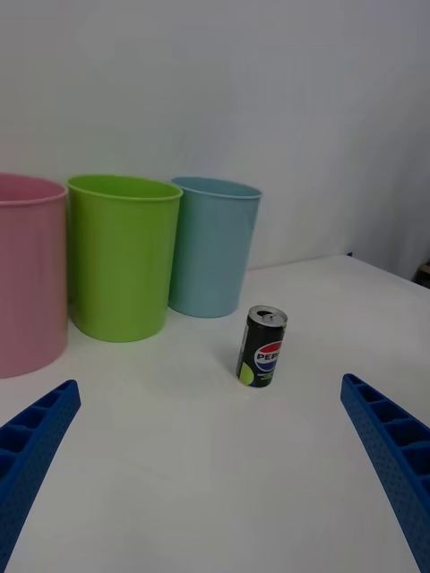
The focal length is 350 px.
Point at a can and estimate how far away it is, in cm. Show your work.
Position in the image: (262, 346)
Edge pixels: (251, 387), (269, 306)
Apparent span = sqrt((269 - 251)^2 + (387 - 306)^2) = 83 px
Actual span ≈ 10.9 cm
Distance from the camera = focal length * actual span / apparent span = 350 * 10.9 / 83 = 46.0 cm
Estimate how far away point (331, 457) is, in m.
0.38
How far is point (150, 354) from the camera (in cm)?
49.6
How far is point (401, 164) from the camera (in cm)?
104.6
